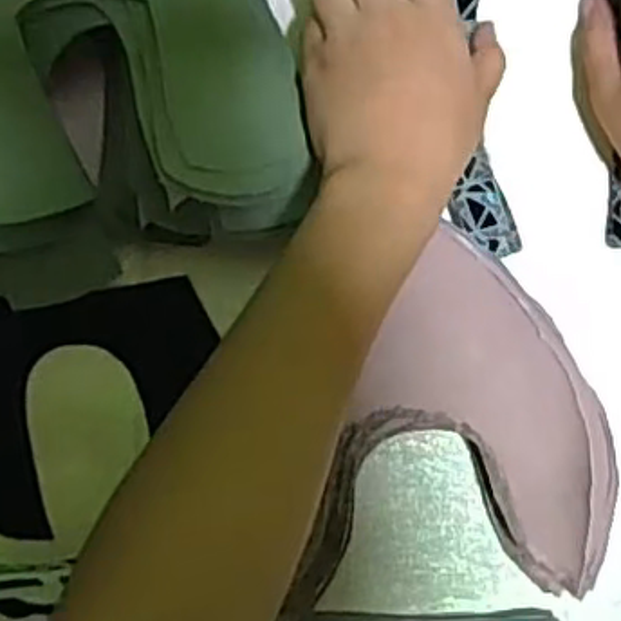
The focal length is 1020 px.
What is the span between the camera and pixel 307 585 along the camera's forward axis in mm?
472

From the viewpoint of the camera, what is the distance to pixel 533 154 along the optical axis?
1.569 ft

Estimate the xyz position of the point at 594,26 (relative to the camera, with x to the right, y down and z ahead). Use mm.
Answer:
(128, -128, 449)

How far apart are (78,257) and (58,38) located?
9.5 centimetres

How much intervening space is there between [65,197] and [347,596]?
0.739 feet

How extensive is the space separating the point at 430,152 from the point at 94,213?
16.0 cm

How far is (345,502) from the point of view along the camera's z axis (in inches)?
18.48

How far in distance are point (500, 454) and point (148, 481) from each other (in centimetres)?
17.7

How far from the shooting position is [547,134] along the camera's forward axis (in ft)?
1.564

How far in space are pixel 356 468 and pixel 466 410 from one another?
5.9 centimetres

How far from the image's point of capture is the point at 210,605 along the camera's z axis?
32.8 centimetres

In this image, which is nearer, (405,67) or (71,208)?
(405,67)

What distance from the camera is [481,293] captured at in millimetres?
449

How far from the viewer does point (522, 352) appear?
447 mm

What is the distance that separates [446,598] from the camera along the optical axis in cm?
48.6

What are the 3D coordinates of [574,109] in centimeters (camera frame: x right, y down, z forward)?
(12.5, -9.5, 47.3)

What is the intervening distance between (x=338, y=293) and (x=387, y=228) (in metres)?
0.034

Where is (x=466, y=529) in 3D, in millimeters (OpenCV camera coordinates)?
(76, 105, 486)

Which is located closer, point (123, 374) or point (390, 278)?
point (390, 278)

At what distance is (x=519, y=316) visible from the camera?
44.6 centimetres
